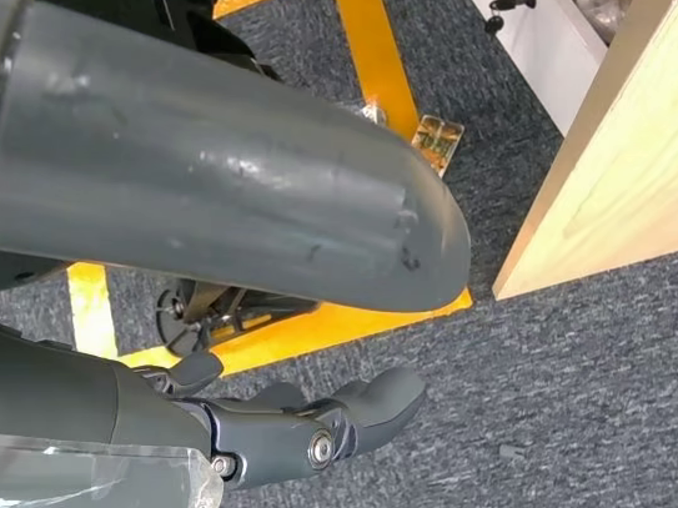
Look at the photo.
**Question:** ok so point x=488, y=496 and point x=157, y=318, which one is further away from the camera in this shot
**Answer:** point x=157, y=318

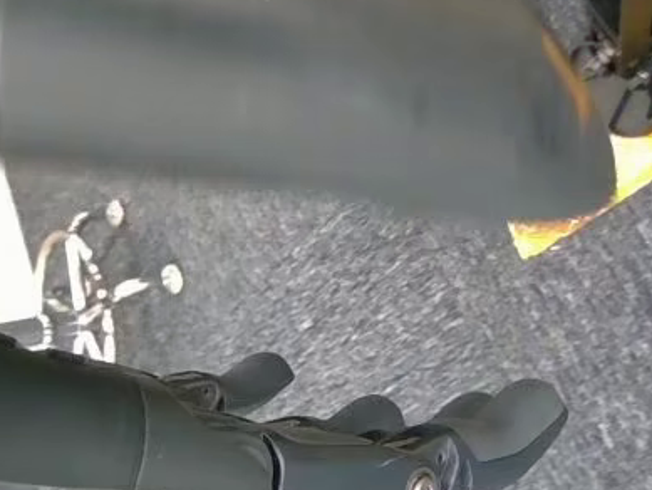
**Question:** ok so point x=285, y=314 and point x=428, y=317, which one is further away from the camera in this shot
**Answer:** point x=285, y=314

